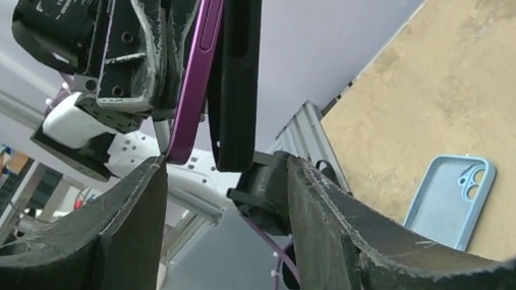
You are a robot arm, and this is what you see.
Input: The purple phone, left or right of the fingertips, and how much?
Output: left by 0.9cm
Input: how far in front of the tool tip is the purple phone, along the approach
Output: 2.1cm
